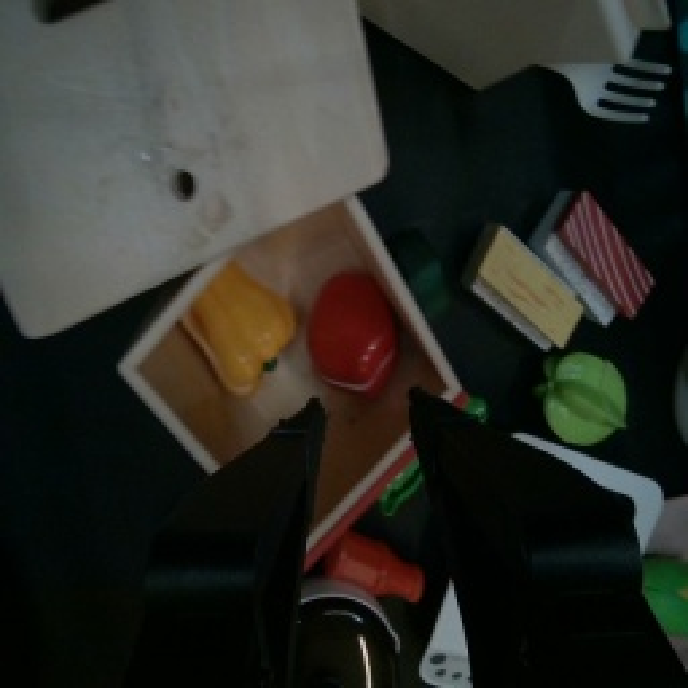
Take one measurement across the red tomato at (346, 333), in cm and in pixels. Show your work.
True size ≈ 5.1 cm
Edges: (307, 333), (396, 333)
Size in the image = 396 - 307 = 89 px
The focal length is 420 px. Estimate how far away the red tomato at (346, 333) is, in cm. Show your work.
Depth = focal length * true size / size in the image = 420 * 5.1 / 89 = 24.1 cm
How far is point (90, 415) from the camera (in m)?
0.270
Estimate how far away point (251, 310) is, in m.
0.232
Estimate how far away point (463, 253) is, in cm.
28.0
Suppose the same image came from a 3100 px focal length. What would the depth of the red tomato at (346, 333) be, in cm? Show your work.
Depth = focal length * true size / size in the image = 3100 * 5.1 / 89 = 177.6 cm
